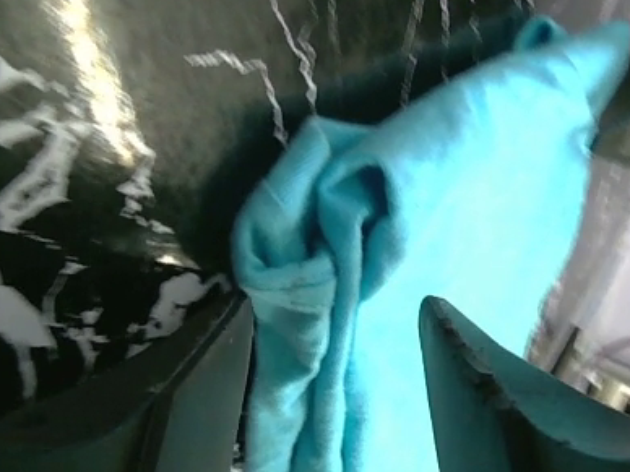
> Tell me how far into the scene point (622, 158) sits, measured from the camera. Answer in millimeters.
266 millimeters
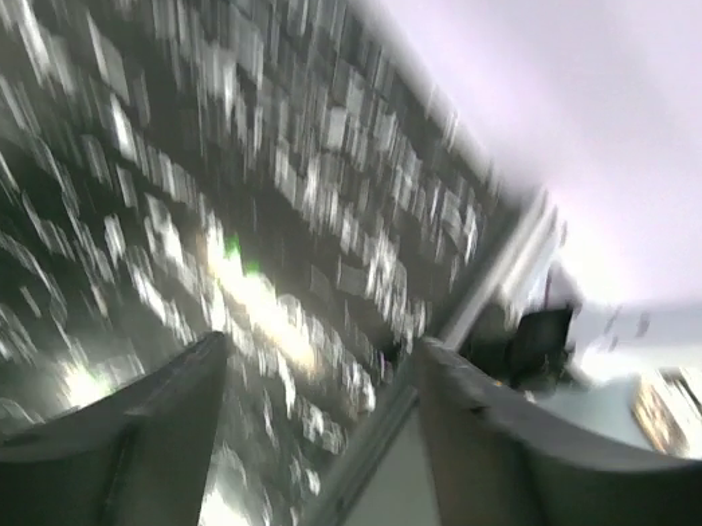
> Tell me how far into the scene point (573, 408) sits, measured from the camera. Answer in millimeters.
734 millimeters
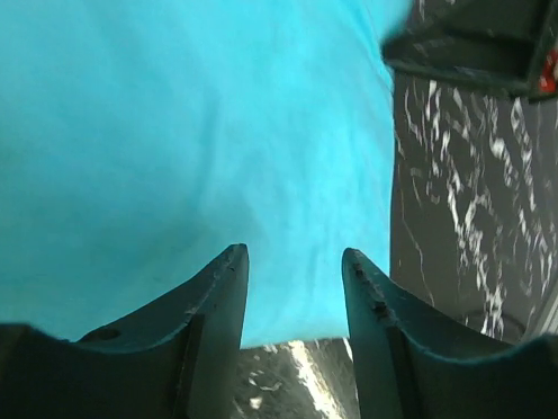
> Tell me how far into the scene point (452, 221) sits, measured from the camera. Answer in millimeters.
356 millimeters
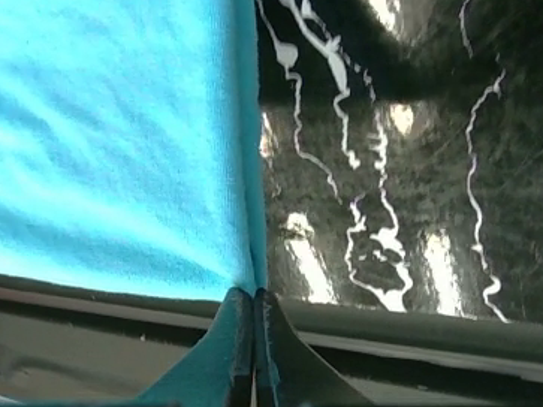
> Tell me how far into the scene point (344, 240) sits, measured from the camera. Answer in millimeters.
205 millimeters
